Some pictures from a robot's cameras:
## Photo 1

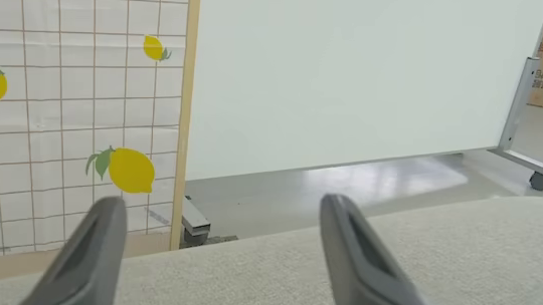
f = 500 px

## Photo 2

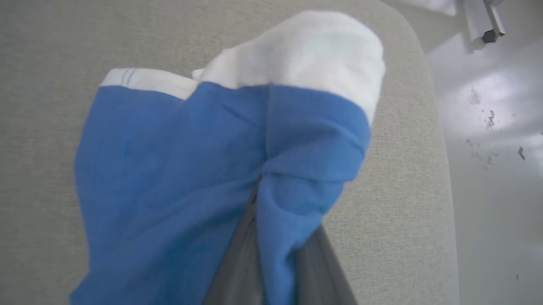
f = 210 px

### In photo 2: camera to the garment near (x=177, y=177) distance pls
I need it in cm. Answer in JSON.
{"value_cm": 12.9}

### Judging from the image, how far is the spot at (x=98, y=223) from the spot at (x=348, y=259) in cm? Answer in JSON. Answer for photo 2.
{"value_cm": 18.4}

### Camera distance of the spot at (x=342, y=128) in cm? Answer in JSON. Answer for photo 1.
{"value_cm": 125.0}

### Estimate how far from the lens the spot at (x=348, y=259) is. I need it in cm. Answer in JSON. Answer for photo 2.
{"value_cm": 17.5}

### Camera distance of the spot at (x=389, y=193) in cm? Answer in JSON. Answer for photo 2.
{"value_cm": 20.2}

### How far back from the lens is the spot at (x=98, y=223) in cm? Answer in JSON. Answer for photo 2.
{"value_cm": 12.7}

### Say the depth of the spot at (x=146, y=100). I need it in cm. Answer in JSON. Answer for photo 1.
{"value_cm": 77.3}

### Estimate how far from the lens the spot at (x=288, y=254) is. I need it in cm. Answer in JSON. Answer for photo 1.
{"value_cm": 36.6}

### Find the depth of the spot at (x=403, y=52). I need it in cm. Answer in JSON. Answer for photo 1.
{"value_cm": 125.6}

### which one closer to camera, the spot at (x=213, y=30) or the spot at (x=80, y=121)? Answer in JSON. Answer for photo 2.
{"value": "spot at (x=80, y=121)"}

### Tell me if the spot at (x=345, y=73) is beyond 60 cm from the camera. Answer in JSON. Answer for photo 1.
{"value": true}

